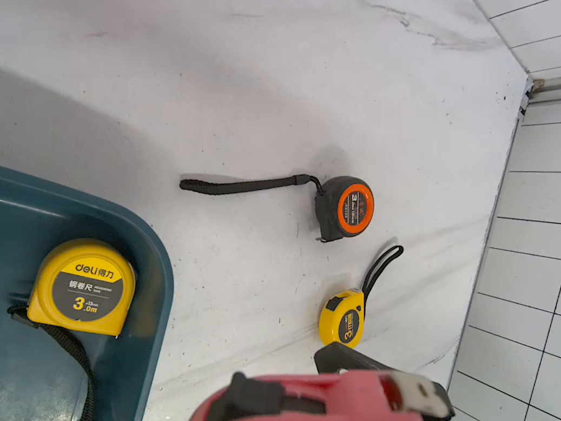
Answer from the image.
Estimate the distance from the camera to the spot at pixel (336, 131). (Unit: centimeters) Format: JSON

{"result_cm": 37.9}

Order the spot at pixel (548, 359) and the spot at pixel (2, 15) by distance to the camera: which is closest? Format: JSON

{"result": "spot at pixel (2, 15)"}

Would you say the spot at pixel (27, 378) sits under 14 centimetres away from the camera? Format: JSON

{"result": false}

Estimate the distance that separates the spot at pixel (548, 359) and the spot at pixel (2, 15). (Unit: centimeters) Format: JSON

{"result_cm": 73.4}

